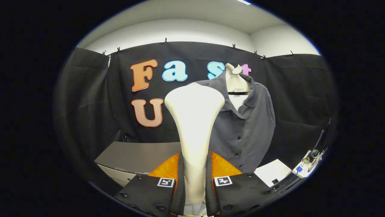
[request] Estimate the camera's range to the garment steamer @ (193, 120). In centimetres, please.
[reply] Around 12.3 cm.
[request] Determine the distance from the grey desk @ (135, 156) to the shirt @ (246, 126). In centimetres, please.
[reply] Around 61.0 cm.
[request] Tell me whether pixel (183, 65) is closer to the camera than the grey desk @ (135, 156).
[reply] No.
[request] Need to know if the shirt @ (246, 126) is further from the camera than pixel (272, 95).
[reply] No.
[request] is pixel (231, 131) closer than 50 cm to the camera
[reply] Yes.
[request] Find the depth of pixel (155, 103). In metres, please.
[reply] Around 0.893 m.
